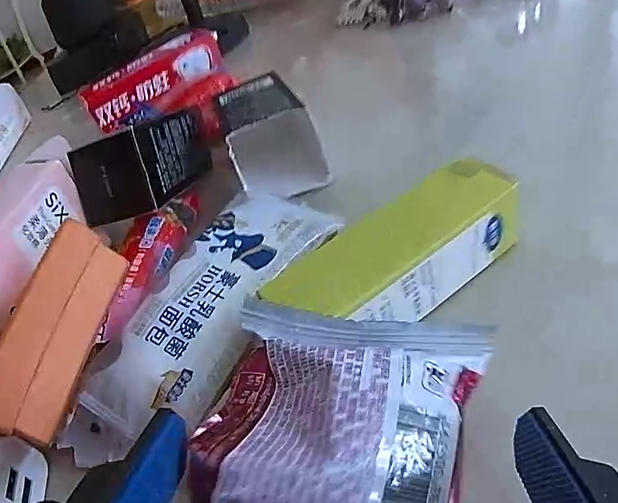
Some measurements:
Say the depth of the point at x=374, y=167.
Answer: I'd say 24.0 centimeters.
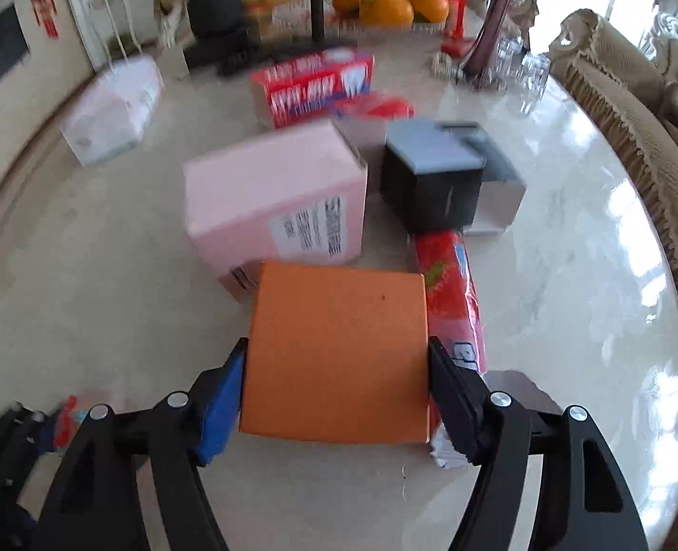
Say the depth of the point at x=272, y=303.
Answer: I'd say 10.7 centimeters.
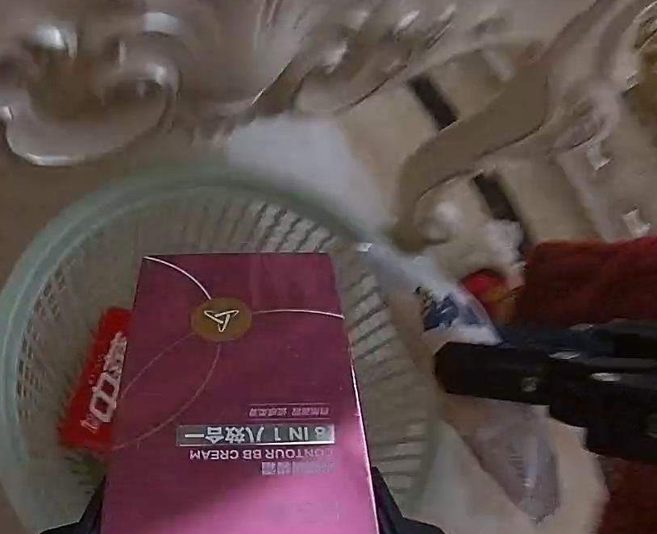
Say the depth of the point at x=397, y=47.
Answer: I'd say 24.4 centimeters.
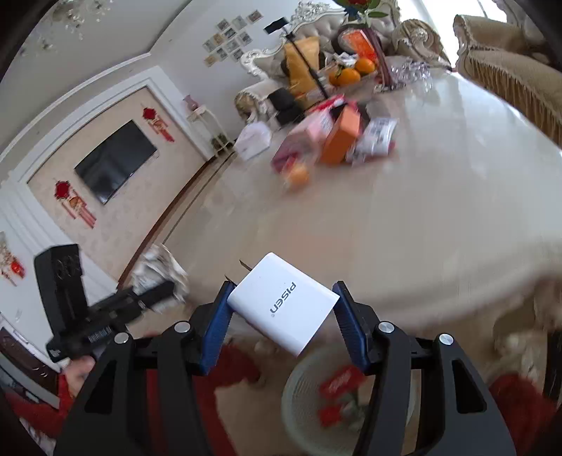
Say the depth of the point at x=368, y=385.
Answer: I'd say 35.9 centimeters.
